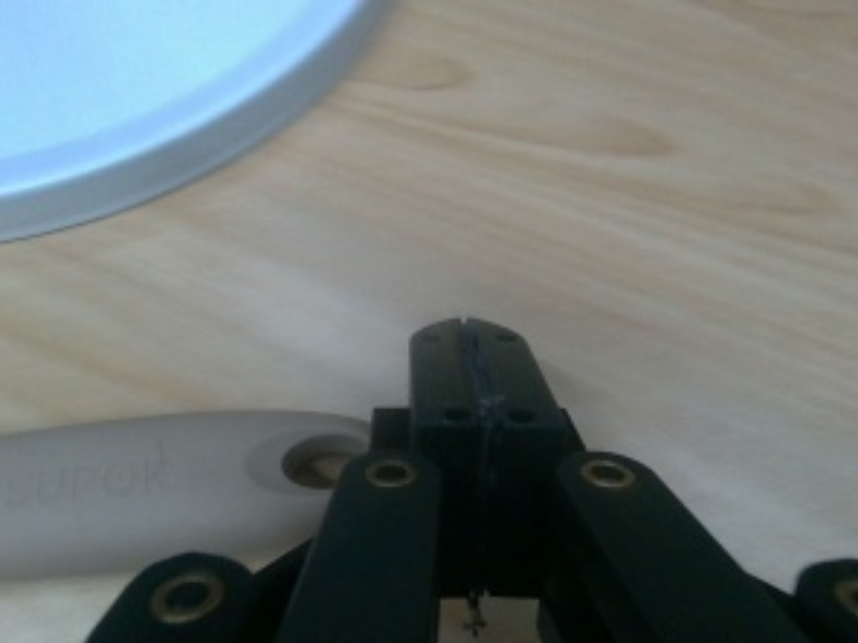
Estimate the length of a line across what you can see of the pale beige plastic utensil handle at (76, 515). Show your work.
Real size ≈ 2.3 cm
Endpoints: (69, 431), (82, 572)
Size in the image = √((82 - 69)² + (572 - 431)²) = 142 px
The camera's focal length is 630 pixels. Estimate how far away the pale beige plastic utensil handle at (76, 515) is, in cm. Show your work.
Depth = focal length · real size / size in the image = 630 · 2.3 / 142 = 10.2 cm
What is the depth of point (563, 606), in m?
0.073
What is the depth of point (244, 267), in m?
0.126
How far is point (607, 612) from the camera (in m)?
0.059
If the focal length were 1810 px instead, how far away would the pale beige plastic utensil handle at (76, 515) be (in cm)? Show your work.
Depth = focal length · real size / size in the image = 1810 · 2.3 / 142 = 29.3 cm
